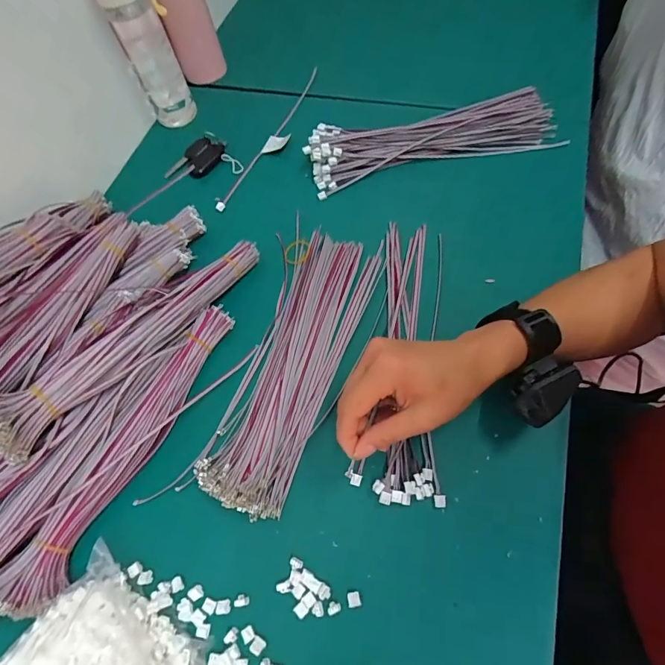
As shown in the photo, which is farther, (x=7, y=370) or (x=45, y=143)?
(x=45, y=143)

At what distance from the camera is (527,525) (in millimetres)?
338

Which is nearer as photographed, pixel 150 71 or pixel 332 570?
pixel 332 570

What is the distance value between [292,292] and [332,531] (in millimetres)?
241

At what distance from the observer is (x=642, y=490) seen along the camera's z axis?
14.19 inches

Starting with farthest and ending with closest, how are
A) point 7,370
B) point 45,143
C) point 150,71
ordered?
point 150,71 > point 45,143 > point 7,370

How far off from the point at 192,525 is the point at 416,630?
200 mm

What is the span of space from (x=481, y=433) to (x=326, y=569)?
0.574 ft

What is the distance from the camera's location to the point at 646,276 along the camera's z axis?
35.0 centimetres

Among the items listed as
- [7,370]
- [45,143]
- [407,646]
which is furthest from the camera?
[45,143]

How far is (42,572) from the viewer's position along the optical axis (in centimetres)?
33.2

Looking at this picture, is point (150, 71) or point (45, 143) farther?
point (150, 71)

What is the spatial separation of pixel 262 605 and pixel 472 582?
0.543 feet

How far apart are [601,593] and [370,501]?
207mm

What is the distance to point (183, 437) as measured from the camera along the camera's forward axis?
397 millimetres

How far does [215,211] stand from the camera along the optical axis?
0.526 m

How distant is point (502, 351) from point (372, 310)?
0.160m

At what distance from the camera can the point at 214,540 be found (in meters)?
0.357

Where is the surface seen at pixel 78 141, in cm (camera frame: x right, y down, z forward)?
(-30.5, -23.0, 50.3)

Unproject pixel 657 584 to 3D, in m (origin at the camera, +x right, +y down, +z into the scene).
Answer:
(0.263, 0.204, 0.338)

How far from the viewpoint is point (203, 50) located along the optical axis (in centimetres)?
62.2

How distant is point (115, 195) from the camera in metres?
0.548

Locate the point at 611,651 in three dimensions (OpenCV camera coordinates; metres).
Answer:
(0.240, 0.274, 0.359)
